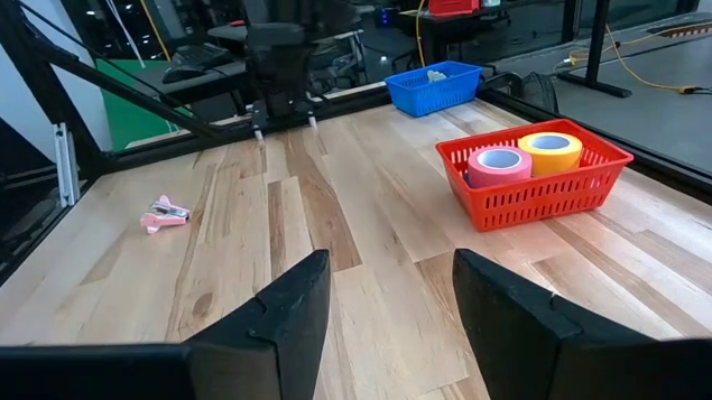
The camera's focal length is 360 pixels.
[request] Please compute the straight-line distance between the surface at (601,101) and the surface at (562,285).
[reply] 122.1 inches
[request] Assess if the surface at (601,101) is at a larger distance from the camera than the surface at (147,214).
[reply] Yep
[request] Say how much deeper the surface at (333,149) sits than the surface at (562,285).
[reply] 12.5 inches
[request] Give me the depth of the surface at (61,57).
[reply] 23.2 inches
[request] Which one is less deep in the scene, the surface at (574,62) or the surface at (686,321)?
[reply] The surface at (686,321)
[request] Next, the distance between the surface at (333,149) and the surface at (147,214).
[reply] 11.2 inches
